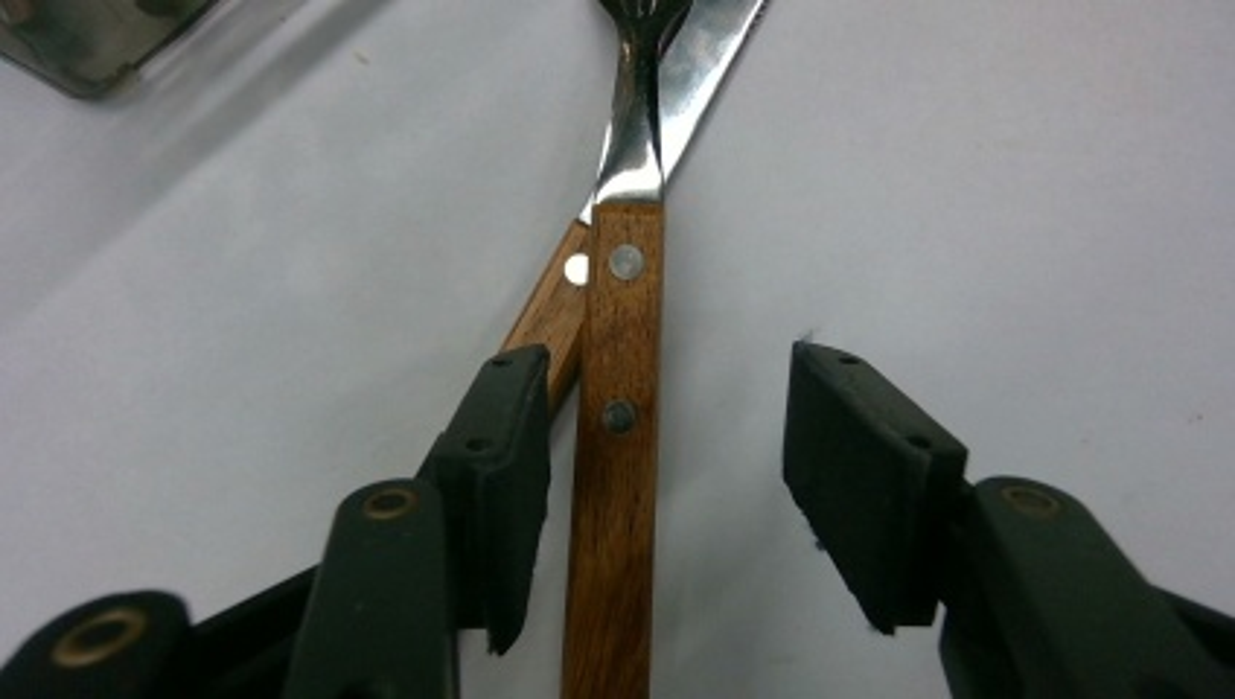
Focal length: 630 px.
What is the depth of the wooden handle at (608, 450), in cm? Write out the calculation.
Real size ≈ 1.2 cm
Endpoints: (579, 449), (658, 453)
Size in the image = √((658 - 579)² + (453 - 449)²) = 79 px
Depth = focal length × real size / size in the image = 630 × 1.2 / 79 = 9.6 cm
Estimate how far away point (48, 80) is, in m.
0.133
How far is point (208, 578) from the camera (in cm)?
12.6
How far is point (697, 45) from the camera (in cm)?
13.5
